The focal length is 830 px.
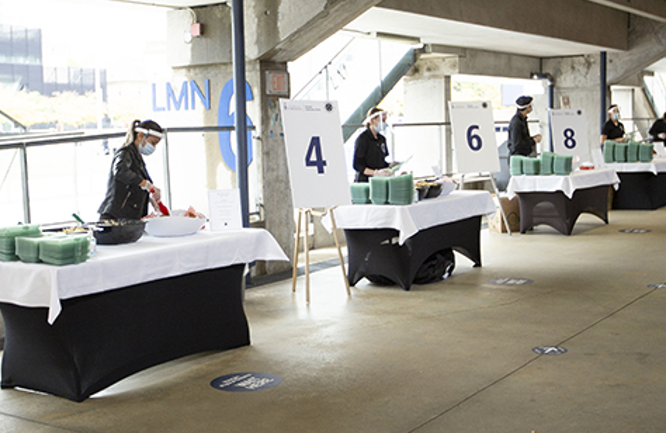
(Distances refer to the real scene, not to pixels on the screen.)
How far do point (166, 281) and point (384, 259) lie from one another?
9.27ft

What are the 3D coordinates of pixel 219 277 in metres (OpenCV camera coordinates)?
(-0.71, 0.38, 5.23)

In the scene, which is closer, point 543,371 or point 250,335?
point 543,371

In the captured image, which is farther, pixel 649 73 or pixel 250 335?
pixel 649 73

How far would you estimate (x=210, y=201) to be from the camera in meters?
5.51

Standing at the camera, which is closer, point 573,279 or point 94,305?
point 94,305

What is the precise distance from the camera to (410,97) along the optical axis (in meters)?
14.5

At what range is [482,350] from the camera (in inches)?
208

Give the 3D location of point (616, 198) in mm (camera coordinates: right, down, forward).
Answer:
(4406, -283, 13238)

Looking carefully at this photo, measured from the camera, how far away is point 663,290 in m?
6.99

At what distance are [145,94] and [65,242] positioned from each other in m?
5.81

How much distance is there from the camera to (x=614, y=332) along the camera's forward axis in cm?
566

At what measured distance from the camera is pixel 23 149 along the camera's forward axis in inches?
237

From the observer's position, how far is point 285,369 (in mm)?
4972

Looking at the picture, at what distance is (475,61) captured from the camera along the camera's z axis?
564 inches

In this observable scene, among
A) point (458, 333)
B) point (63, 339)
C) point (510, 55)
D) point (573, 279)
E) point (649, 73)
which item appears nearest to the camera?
point (63, 339)

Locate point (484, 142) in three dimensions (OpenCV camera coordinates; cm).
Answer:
(183, -90, 1016)

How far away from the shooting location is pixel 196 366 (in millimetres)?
5079

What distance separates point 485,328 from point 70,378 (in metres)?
2.82

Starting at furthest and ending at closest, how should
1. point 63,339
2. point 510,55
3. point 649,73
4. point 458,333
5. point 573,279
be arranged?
point 649,73, point 510,55, point 573,279, point 458,333, point 63,339

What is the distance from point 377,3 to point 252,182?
87.5 inches

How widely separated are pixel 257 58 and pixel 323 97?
17.0 ft

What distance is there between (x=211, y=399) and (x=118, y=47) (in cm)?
1434
